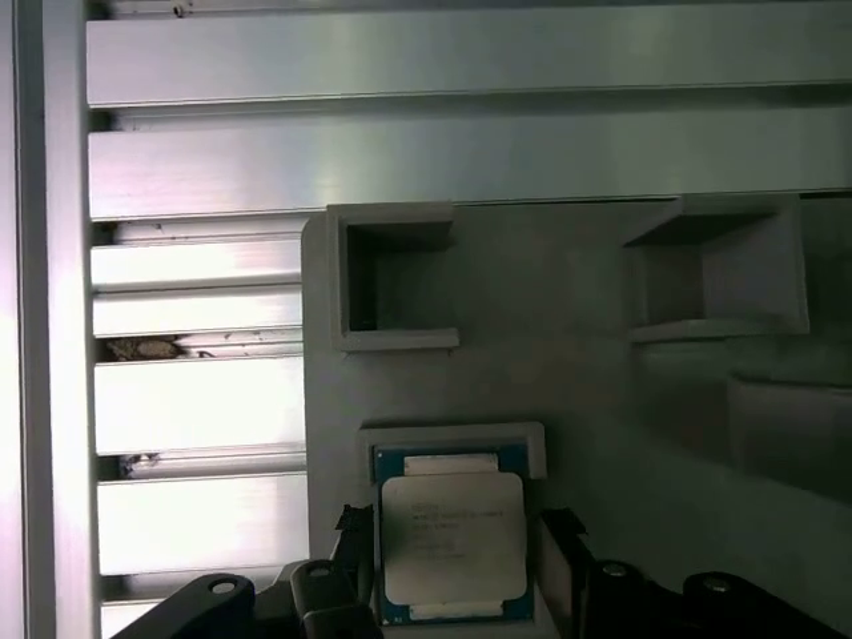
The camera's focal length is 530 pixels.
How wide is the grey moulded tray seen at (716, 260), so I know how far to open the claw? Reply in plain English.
Width-wise, the grey moulded tray seen at (716, 260) comes in at 4.9 centimetres.
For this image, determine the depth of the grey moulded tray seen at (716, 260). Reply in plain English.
From the viewpoint of this photo, the grey moulded tray seen at (716, 260) is 16.8 centimetres away.
